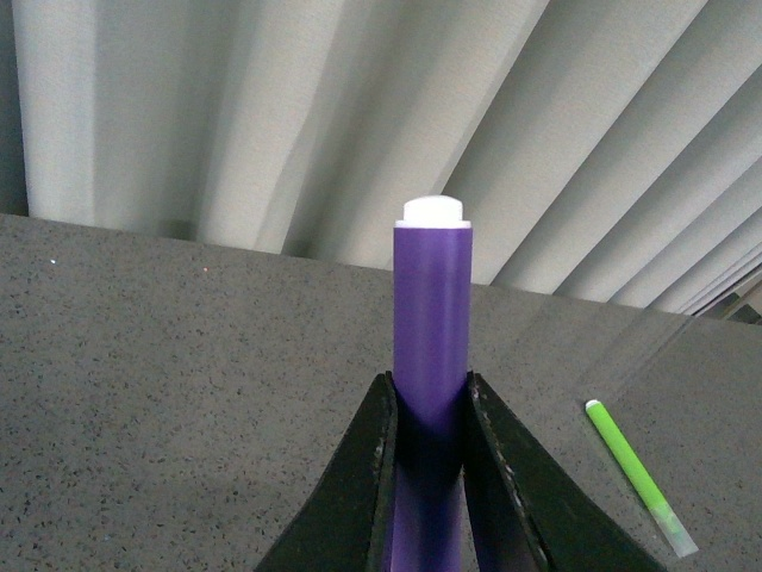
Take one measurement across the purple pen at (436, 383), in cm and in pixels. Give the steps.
Real span ≈ 1.3 cm
Edges: (394, 383), (463, 384)
Span in the image = sqrt((463 - 394)^2 + (384 - 383)^2) = 69 px
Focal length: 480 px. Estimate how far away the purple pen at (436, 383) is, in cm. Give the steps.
Distance from the camera = focal length * real span / span in the image = 480 * 1.3 / 69 = 9.0 cm
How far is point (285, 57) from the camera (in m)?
0.317
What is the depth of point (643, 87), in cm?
43.8
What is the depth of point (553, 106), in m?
0.419
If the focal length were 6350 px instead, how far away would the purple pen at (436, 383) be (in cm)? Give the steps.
Distance from the camera = focal length * real span / span in the image = 6350 * 1.3 / 69 = 119.6 cm
